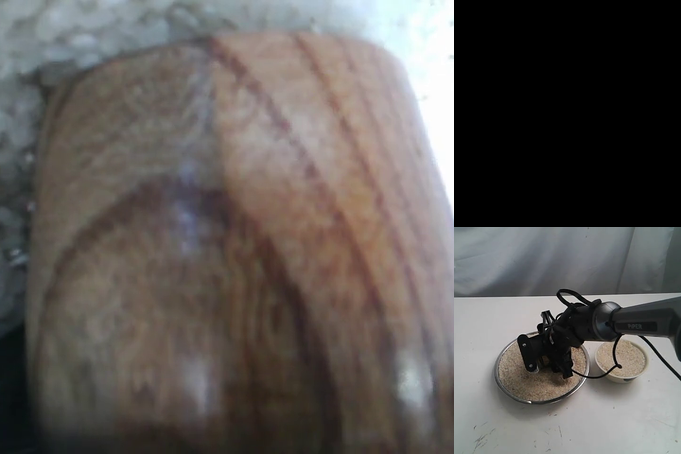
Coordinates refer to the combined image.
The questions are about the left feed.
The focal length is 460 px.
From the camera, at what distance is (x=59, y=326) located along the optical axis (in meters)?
0.07

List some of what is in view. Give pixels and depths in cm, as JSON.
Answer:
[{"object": "wooden cup", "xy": [249, 256], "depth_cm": 6.3}]

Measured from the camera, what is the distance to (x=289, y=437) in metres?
0.06

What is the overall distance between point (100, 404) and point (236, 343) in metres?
0.02

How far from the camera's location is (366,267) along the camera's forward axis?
0.07 meters

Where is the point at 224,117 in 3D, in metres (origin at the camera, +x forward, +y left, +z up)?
(0.065, 0.000, 0.015)

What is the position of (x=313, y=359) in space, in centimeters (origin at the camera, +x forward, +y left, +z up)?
(6.2, -1.2, -1.8)

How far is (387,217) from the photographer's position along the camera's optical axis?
68mm

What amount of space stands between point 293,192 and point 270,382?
0.084ft

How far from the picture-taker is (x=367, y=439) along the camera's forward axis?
62 mm

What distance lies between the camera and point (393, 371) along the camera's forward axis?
63 millimetres

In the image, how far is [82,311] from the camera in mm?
67

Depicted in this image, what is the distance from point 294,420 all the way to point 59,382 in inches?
1.32

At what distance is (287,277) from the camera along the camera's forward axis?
6.3cm

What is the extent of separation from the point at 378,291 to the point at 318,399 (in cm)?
1.7
